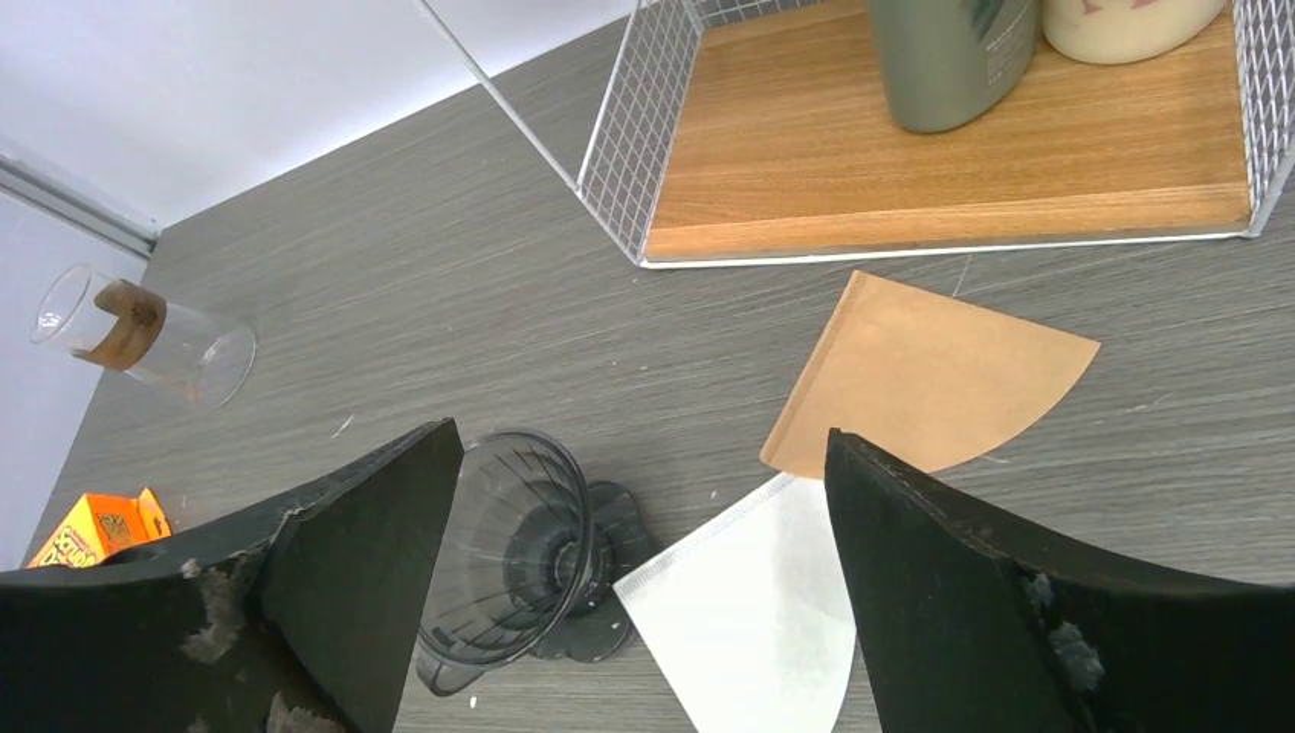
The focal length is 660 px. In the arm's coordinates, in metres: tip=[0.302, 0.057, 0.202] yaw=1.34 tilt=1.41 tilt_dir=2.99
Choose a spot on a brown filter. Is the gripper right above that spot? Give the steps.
Brown filter: at (915, 374)
Where the gripper would land: (840, 588)
Error right in the image: about 0.050 m
Error up in the image: about 0.094 m
Image right, in the arm's axes = (cos(yaw), sin(yaw)) = (cos(1.34), sin(1.34)) = (0.229, 0.973)
Image up, in the arm's axes = (-sin(yaw), cos(yaw)) = (-0.973, 0.229)
Move = error right * image right + error up * image up = 0.050 * (0.229, 0.973) + 0.094 * (-0.973, 0.229) = (-0.080, 0.070) m
Target = tip + move = (0.302, 0.057) + (-0.080, 0.070) = (0.222, 0.127) m
Length of the move = sqrt((-0.080)^2 + 0.070^2) = 0.106 m
Lined up (within 0.02 m)? 0.106 >= 0.02, so no
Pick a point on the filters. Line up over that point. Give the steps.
Filters: at (752, 593)
Where the gripper would land: (840, 588)
Error right in the image: about -0.040 m
Error up in the image: about 0.001 m
Image right, in the arm's axes = (cos(yaw), sin(yaw)) = (cos(1.34), sin(1.34)) = (0.229, 0.973)
Image up, in the arm's axes = (-sin(yaw), cos(yaw)) = (-0.973, 0.229)
Move = error right * image right + error up * image up = -0.040 * (0.229, 0.973) + 0.001 * (-0.973, 0.229) = (-0.010, -0.039) m
Target = tip + move = (0.302, 0.057) + (-0.010, -0.039) = (0.292, 0.018) m
Length of the move = sqrt((-0.010)^2 + (-0.039)^2) = 0.040 m
Lined up before moving (within 0.02 m)? 0.040 >= 0.02, so no
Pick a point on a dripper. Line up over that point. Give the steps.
Dripper: at (512, 558)
Where the gripper would land: (840, 588)
Error right in the image: about -0.157 m
Error up in the image: about 0.023 m
Image right, in the arm's axes = (cos(yaw), sin(yaw)) = (cos(1.34), sin(1.34)) = (0.229, 0.973)
Image up, in the arm's axes = (-sin(yaw), cos(yaw)) = (-0.973, 0.229)
Move = error right * image right + error up * image up = -0.157 * (0.229, 0.973) + 0.023 * (-0.973, 0.229) = (-0.058, -0.147) m
Target = tip + move = (0.302, 0.057) + (-0.058, -0.147) = (0.244, -0.090) m
Length of the move = sqrt((-0.058)^2 + (-0.147)^2) = 0.158 m
Lined up before moving (within 0.02 m)? 0.158 >= 0.02, so no
